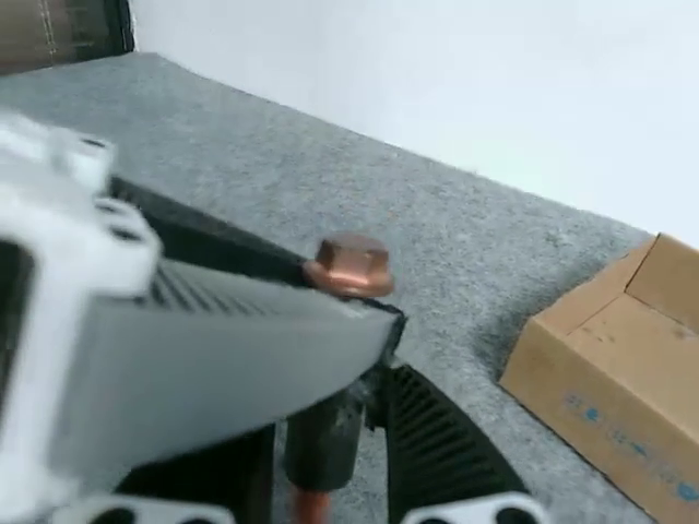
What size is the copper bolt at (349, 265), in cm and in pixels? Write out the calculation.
Actual size ~ 2.0 cm
Edge pixels: (304, 265), (388, 265)
Size in pixels = 388 - 304 = 84 px
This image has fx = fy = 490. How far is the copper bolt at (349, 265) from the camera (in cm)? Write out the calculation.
Depth = focal length * actual size / size in pixels = 490 * 2.0 / 84 = 11.7 cm
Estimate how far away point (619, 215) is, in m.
0.436
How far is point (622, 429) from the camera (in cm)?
21.5
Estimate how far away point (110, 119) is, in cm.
50.8
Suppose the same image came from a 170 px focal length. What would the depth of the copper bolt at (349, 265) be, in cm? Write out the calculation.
Depth = focal length * actual size / size in pixels = 170 * 2.0 / 84 = 4.0 cm
